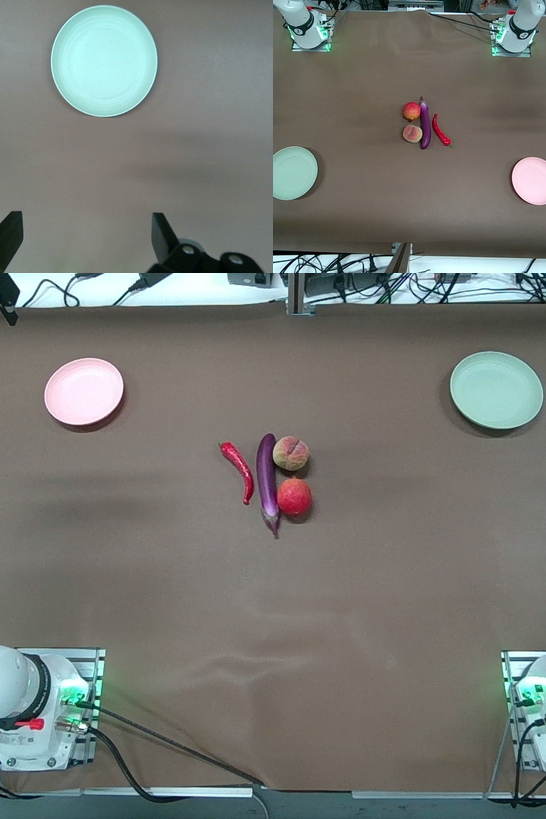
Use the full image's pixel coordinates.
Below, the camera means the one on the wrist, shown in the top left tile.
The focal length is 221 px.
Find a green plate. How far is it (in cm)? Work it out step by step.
Location: (104, 61)
Endpoints: (50, 61), (157, 61)
Span in pixels = 157 - 50 = 107 px
Actual span ≈ 22.9 cm
Depth = focal length * actual span / span in pixels = 221 * 22.9 / 107 = 47.3 cm
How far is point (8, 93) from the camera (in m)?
0.510
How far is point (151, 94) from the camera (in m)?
0.504
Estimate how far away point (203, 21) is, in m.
0.465
